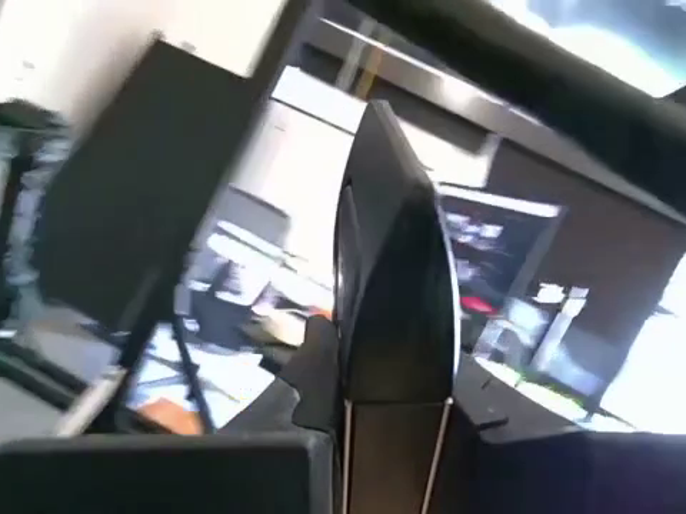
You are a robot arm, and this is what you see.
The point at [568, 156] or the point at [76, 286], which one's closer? The point at [76, 286]
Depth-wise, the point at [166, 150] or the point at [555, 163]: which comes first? The point at [166, 150]
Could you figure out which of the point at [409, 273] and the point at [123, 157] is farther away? The point at [123, 157]
